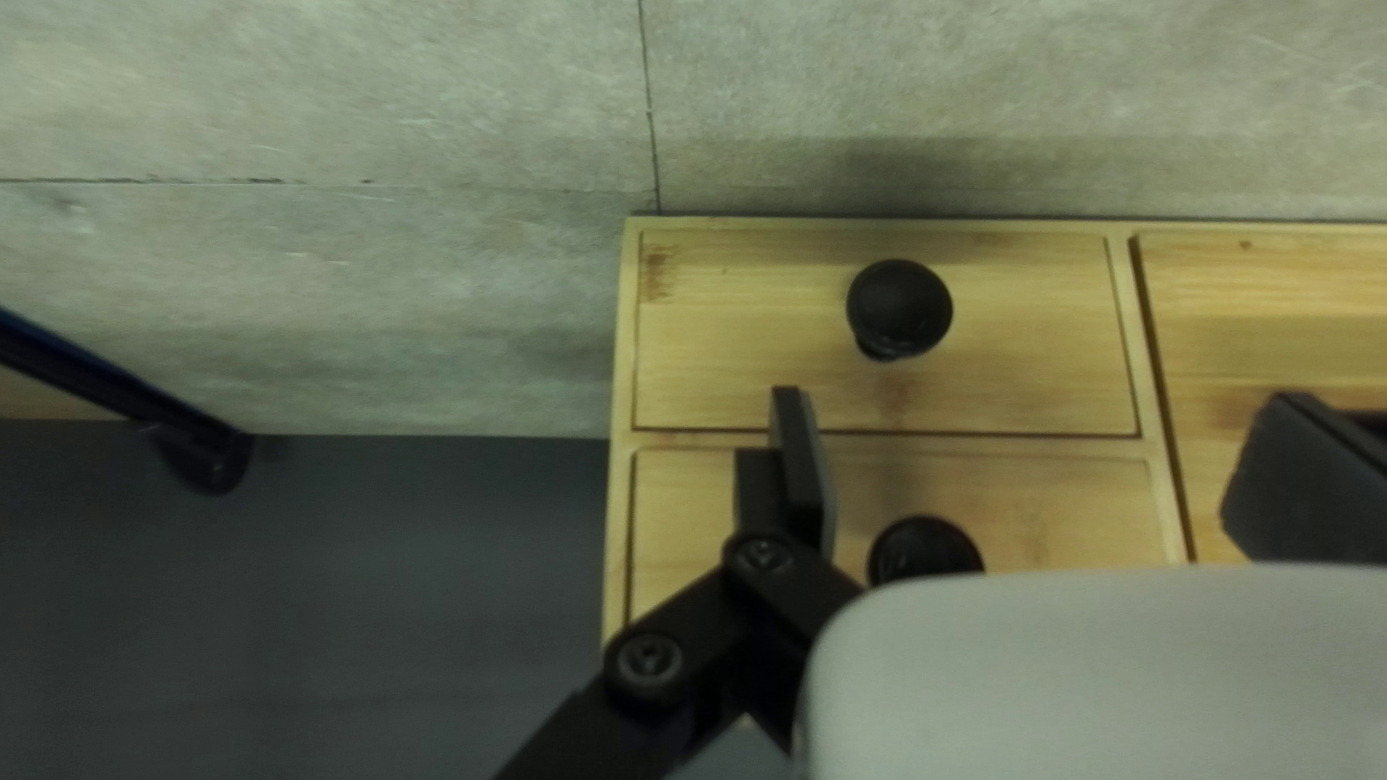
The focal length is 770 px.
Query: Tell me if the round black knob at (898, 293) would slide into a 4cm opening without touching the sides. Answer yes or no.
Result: Yes
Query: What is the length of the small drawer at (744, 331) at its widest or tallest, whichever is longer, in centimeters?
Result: 15.2cm
